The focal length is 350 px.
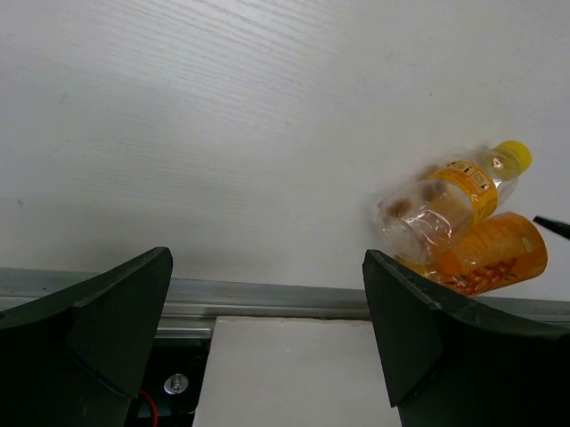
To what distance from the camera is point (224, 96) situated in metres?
0.239

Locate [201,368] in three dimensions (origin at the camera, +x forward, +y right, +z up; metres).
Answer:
(0.296, -0.065, -0.129)

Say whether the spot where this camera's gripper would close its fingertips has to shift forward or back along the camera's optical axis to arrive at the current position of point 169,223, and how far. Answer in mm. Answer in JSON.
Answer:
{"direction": "forward", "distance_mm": 103}

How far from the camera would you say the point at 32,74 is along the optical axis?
0.658 ft

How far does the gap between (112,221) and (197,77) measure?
0.113 metres

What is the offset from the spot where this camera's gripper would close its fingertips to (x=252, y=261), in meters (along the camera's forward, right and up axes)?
(0.135, -0.016, -0.020)

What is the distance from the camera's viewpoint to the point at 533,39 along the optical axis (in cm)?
31.0

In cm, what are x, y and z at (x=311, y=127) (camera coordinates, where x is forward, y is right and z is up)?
(26.6, 2.5, 6.8)

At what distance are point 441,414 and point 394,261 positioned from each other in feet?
0.179

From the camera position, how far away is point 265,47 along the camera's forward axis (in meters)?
0.238

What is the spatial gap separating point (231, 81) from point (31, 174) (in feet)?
0.460

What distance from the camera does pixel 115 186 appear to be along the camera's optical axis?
23.3cm

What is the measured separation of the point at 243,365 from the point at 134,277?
0.713 feet

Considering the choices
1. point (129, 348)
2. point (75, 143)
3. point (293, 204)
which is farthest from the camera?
point (293, 204)

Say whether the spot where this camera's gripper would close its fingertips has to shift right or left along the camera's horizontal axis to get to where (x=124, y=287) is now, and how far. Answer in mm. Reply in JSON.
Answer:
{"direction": "left", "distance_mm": 41}

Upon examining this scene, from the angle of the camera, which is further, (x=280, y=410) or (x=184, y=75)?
(x=280, y=410)

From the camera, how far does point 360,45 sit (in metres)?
0.260

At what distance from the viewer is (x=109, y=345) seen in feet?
0.318

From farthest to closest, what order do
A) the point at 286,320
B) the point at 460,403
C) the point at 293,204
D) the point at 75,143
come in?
the point at 286,320 → the point at 293,204 → the point at 75,143 → the point at 460,403

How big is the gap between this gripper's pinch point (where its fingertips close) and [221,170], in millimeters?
121

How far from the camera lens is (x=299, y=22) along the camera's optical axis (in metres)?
0.240

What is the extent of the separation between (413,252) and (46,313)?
261 mm

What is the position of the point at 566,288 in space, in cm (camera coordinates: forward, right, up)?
(44.7, 37.3, -9.3)

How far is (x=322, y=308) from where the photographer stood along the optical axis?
0.330 meters

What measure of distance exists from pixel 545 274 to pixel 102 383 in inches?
19.58

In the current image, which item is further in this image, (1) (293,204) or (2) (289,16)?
(1) (293,204)

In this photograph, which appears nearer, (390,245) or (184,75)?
(184,75)
